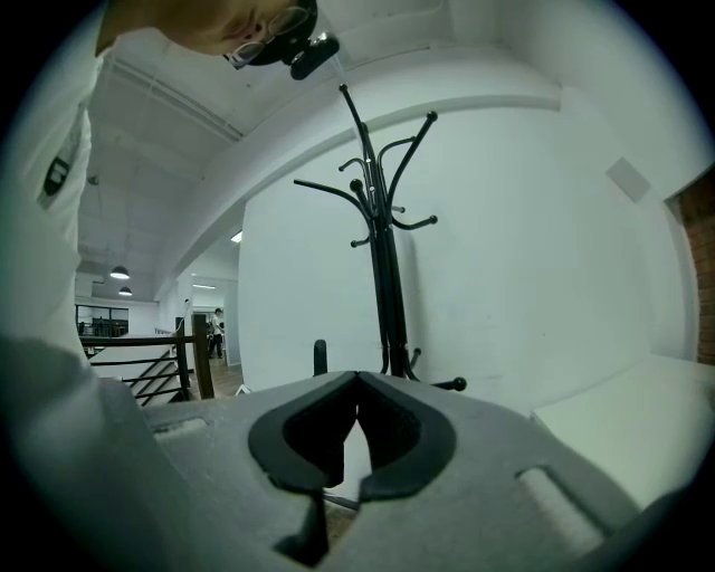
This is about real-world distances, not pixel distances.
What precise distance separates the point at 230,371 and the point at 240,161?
14.120 feet

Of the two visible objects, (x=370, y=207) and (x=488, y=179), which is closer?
(x=370, y=207)

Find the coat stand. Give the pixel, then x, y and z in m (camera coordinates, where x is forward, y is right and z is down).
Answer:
(384, 258), at (0.338, 0.056, -0.053)

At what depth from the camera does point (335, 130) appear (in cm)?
81.0

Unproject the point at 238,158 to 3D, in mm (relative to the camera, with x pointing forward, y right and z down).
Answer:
(1460, -1400, -1496)

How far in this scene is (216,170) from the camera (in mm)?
1813

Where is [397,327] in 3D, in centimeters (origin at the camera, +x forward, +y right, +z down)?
(31.5, 7.7, 8.3)

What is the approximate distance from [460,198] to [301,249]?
754 mm

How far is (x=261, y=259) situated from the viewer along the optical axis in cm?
96.6

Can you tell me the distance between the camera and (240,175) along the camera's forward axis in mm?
1287

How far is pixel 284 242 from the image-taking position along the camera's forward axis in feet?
2.931

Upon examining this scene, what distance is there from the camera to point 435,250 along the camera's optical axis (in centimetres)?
56.8

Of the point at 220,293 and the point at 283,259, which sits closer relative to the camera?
the point at 283,259

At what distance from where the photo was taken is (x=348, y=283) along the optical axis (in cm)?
68.8

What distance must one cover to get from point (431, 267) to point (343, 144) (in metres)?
0.886

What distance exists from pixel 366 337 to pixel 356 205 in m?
0.463

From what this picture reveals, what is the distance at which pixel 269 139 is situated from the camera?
3.906 feet

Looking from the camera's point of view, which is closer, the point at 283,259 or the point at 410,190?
the point at 410,190
